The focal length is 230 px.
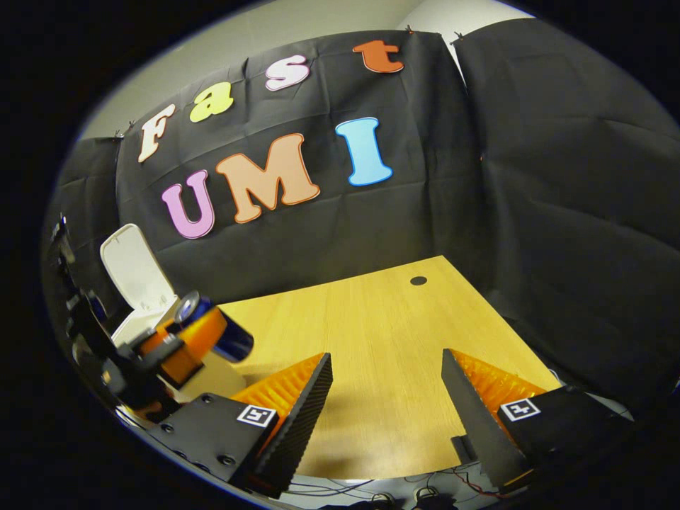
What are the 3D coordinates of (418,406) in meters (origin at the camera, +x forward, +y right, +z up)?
(0.295, 0.122, -0.286)

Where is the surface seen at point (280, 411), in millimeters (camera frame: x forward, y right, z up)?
(78, -30, -76)

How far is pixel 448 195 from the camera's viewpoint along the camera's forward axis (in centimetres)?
79.7

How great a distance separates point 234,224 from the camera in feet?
2.819

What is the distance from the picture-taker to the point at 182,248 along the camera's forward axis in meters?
0.888

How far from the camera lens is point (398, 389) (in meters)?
0.346

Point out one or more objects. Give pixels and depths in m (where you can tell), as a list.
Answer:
- bin (143,319)
- pale wooden counter (384,340): 0.492 m

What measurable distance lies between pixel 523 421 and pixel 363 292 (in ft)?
2.263

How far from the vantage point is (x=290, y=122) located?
0.737 m

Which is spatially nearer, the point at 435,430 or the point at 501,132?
the point at 435,430

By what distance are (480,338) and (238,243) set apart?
896 millimetres

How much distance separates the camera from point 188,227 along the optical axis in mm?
862

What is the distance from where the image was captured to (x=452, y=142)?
727 millimetres

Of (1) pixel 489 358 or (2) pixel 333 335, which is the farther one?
(2) pixel 333 335

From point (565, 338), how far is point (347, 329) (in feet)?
2.744

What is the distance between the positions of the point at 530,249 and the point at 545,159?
392 mm

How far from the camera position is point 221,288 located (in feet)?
3.086

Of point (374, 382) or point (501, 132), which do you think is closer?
point (374, 382)
